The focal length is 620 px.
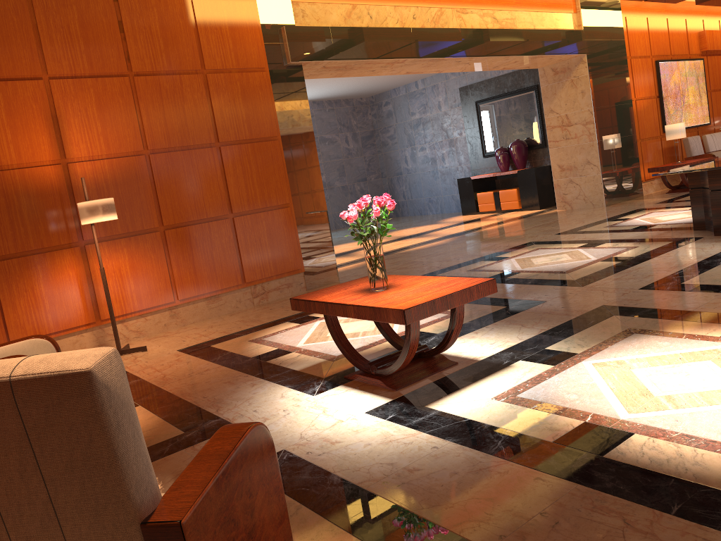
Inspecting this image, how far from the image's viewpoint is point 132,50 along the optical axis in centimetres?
637

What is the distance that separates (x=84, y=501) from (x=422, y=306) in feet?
7.04

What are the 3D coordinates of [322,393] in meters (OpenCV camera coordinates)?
(-0.23, 0.89, 3.77)

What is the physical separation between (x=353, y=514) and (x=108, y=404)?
1.33 meters

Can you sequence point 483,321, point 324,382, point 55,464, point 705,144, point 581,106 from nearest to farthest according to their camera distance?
point 55,464, point 324,382, point 483,321, point 581,106, point 705,144

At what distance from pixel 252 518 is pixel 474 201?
12941 millimetres

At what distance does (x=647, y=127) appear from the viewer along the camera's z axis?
1233 centimetres

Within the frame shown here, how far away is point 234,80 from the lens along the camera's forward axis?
7.05 metres

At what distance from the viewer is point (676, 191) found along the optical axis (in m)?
11.7

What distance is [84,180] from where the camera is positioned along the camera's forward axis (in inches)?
220

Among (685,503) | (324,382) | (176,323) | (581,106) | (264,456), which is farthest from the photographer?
(581,106)

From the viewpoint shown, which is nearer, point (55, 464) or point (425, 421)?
point (55, 464)

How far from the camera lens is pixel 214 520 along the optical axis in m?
1.48

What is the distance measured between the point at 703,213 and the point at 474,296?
492 centimetres

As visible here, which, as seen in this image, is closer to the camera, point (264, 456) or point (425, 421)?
point (264, 456)

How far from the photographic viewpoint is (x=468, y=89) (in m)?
14.7

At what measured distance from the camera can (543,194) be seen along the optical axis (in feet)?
42.3

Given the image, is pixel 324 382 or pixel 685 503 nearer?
pixel 685 503

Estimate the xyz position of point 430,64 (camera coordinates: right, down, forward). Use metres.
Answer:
(1.04, -2.70, 9.30)

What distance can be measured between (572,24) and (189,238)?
7.97m

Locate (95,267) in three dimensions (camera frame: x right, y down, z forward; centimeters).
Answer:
(-260, 21, 613)

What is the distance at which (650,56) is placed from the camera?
12481 millimetres

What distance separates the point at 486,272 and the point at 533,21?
18.0 ft
